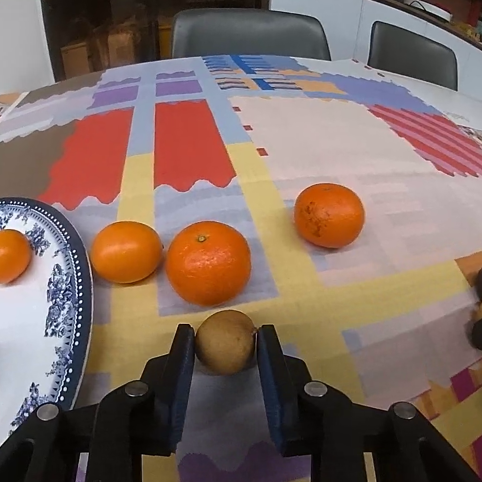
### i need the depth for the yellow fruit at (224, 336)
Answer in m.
0.110 m.

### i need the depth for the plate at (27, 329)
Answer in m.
0.125 m.

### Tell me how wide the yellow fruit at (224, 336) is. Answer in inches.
0.9 in.

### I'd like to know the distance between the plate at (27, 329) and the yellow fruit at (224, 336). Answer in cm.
10.2 cm.

